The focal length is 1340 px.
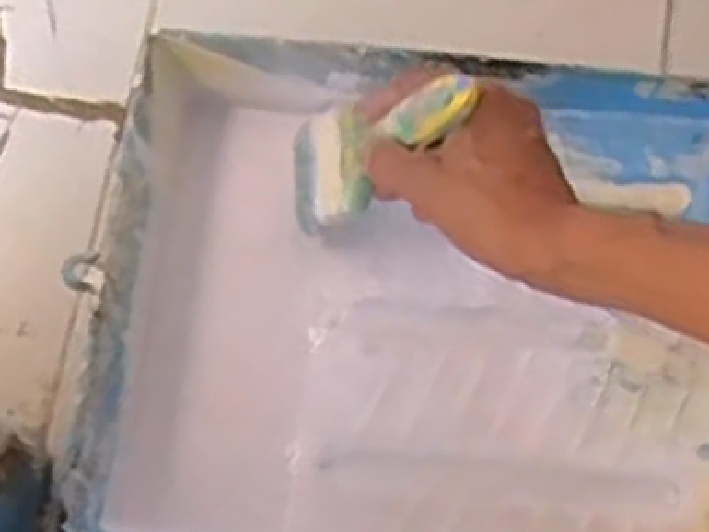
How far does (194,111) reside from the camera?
80.3cm

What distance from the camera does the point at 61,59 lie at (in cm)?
85.0

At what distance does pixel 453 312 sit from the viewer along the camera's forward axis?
2.483ft

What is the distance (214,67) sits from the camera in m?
0.781

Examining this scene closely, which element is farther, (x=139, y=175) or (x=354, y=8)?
(x=354, y=8)

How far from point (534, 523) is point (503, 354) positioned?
95mm

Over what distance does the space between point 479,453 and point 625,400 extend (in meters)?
0.085

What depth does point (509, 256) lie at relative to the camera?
0.591m

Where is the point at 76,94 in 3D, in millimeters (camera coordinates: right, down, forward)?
(-172, -106, 840)

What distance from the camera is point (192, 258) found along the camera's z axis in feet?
2.540

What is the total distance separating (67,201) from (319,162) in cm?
17.6

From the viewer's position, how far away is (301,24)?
2.888 ft

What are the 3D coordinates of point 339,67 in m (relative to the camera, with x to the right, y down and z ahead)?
(-0.008, -0.115, 0.774)

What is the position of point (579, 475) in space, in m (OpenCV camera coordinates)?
(0.122, 0.114, 0.719)

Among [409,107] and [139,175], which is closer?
[409,107]

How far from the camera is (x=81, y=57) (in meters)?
0.851

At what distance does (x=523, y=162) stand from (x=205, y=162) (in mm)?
255

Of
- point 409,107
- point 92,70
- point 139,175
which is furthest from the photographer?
point 92,70

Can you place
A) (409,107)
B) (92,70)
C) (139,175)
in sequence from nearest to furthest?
(409,107), (139,175), (92,70)

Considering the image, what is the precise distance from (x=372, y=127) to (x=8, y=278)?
0.849 feet

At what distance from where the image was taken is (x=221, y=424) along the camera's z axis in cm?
74.7

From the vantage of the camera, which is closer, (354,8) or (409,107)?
(409,107)

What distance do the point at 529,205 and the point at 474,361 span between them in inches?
7.15
